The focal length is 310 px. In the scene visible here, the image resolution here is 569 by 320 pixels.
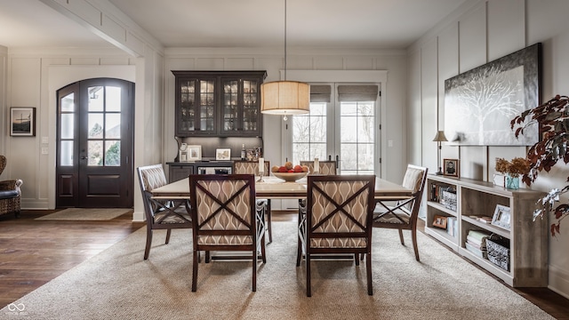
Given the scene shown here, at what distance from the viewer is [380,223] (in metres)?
2.90

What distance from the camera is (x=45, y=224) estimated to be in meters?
4.41

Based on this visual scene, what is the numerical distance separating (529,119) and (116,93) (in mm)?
5858

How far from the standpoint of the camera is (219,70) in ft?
17.1

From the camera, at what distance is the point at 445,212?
343cm

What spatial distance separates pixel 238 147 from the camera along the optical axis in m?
5.42

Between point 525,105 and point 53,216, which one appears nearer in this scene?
point 525,105

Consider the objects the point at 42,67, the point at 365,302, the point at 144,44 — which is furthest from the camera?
the point at 42,67

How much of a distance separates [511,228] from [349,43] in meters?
3.69

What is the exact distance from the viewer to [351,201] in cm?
223

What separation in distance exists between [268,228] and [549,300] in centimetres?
254

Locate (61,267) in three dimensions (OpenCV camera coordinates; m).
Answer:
(-2.00, 0.96, 2.81)

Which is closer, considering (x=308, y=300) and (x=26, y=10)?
(x=308, y=300)

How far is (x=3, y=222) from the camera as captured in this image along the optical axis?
14.8 feet

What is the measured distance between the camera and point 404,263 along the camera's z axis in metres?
2.88

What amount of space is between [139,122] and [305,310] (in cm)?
382

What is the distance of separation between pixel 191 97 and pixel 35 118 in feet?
9.60

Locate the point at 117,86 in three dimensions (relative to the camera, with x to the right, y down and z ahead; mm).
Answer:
(-2928, -1289, 5516)

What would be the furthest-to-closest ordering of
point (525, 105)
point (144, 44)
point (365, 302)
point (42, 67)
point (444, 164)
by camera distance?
point (42, 67), point (144, 44), point (444, 164), point (525, 105), point (365, 302)

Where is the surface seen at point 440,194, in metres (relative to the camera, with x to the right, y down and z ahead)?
(1.83, 0.40, 3.69)

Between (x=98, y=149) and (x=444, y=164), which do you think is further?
(x=98, y=149)

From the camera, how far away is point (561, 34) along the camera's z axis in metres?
2.40

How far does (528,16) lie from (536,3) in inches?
4.5
